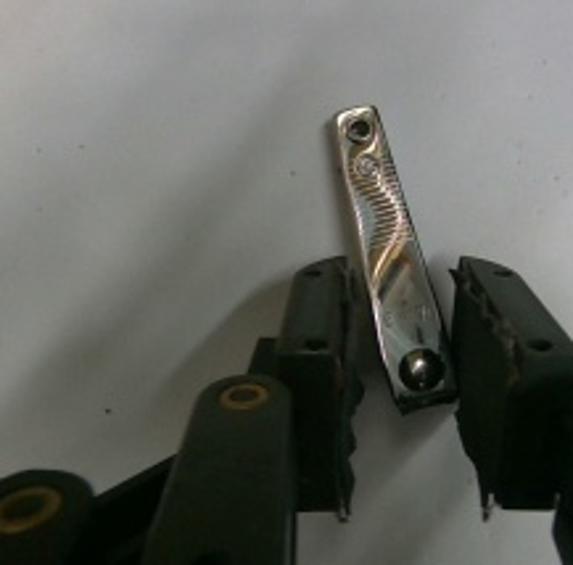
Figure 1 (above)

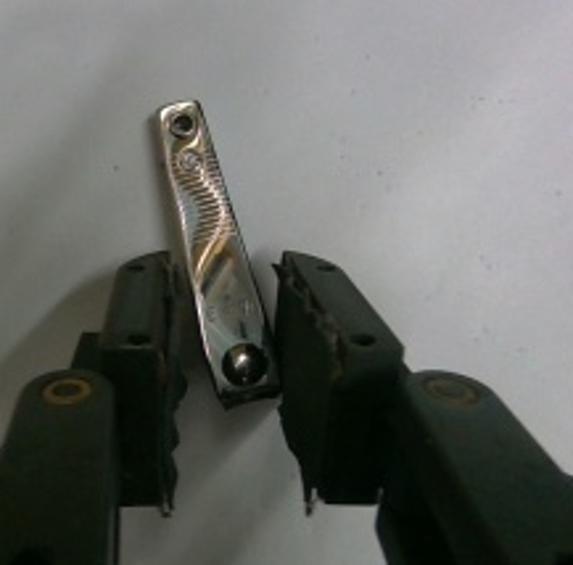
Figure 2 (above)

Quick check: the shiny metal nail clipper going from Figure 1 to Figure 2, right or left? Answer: Left.
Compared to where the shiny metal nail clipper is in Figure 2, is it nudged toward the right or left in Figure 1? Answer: Right.
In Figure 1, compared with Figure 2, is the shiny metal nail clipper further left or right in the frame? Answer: Right.
